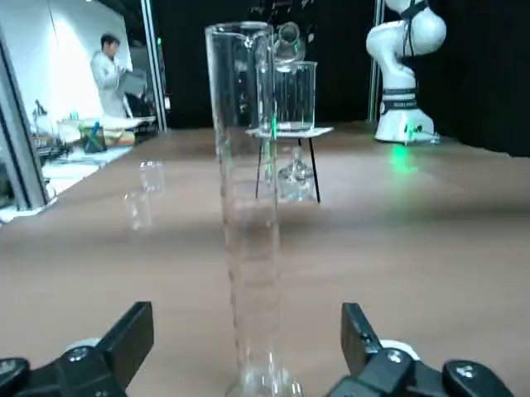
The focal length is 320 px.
Q1. The distance from the gripper fingertips to the graduated cylinder @ <248, 207> is what?
Options: 7.3 cm | 4.9 cm
A1. 4.9 cm

